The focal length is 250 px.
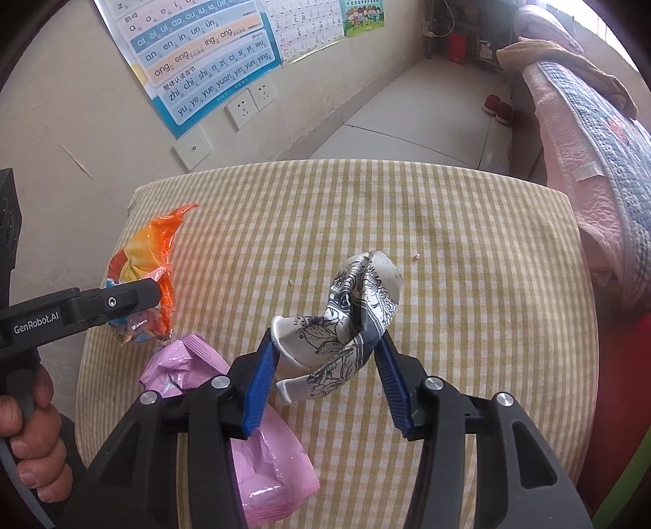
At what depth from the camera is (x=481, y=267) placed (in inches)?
6.26

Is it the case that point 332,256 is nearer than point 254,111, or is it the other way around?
point 332,256

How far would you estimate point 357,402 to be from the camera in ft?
0.461

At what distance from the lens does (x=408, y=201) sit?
192 millimetres

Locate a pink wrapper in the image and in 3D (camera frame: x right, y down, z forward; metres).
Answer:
[261,444], at (-0.033, 0.086, 0.102)

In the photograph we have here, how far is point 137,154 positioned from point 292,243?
47.8 centimetres

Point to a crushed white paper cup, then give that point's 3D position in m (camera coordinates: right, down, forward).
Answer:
(346, 322), at (0.009, 0.020, 0.106)

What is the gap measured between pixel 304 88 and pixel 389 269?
84.6 cm

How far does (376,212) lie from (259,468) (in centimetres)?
19.2

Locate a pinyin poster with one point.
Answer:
(195, 61)

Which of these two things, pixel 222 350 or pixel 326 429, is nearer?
pixel 326 429

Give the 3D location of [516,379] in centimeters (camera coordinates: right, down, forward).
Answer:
(13.1, 7.2, 12.3)

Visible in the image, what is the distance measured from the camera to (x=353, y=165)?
21.7 centimetres

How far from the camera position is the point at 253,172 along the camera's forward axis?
238mm

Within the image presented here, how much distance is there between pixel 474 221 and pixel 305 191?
0.148 metres

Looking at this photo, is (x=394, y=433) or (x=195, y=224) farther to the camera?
(x=195, y=224)

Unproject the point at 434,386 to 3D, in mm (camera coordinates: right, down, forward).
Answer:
(37, 38, 73)

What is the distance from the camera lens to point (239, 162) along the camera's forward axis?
0.646 meters

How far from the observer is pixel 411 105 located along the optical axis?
0.969 m

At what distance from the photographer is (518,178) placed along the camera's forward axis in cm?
53.4

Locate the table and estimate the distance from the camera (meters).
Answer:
[448,228], 0.176 meters
